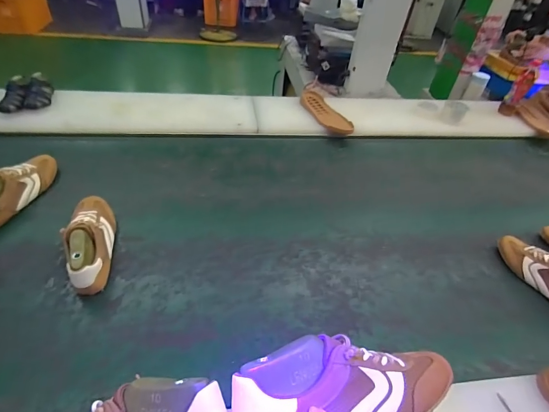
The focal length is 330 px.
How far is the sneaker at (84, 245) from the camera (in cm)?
75.7
